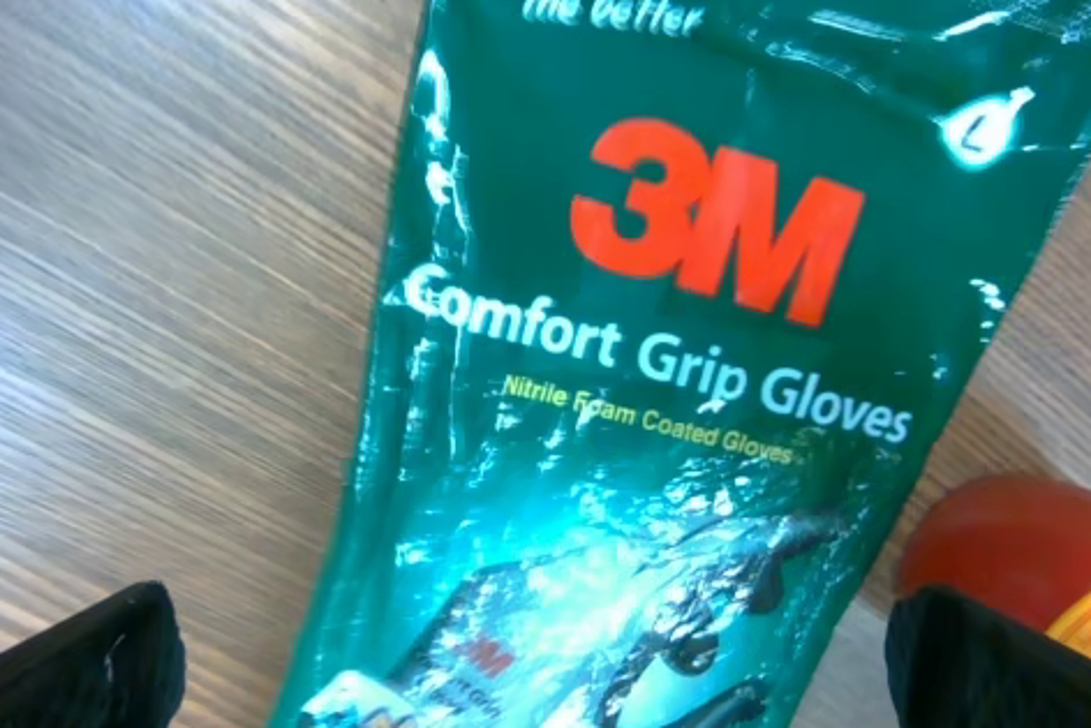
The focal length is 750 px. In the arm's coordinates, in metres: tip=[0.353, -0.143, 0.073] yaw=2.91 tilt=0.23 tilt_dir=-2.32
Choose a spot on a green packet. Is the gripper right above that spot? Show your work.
Green packet: pixel (752, 139)
Where the gripper would land: (504, 435)
Gap right in the picture ≈ 0.050 m
Gap up in the picture ≈ 0.062 m
Picture right, in the arm's axes = (cos(yaw), sin(yaw)) = (cos(2.91), sin(2.91)) = (-0.973, 0.230)
Picture up, in the arm's axes = (-sin(yaw), cos(yaw)) = (-0.230, -0.973)
Move = gap right · picture right + gap up · picture up = 0.050 · (-0.973, 0.230) + 0.062 · (-0.230, -0.973) = (-0.063, -0.049) m
Goal = tip + move = (0.353, -0.143) + (-0.063, -0.049) = (0.290, -0.192) m
Distance to move = √((-0.063)² + (-0.049)²) = 0.080 m
Lined up (within 0.02 m)? 0.080 ≥ 0.02, so no
